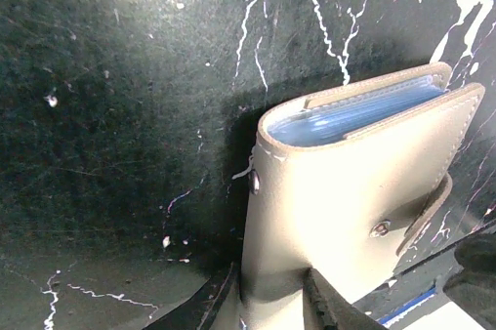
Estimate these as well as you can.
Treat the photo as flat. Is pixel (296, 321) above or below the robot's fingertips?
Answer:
In the photo, pixel (296, 321) is below the robot's fingertips.
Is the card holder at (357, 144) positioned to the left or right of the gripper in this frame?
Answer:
It's right for the card holder at (357, 144).
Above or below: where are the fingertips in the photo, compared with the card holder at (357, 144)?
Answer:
In the photo, the fingertips are below the card holder at (357, 144).
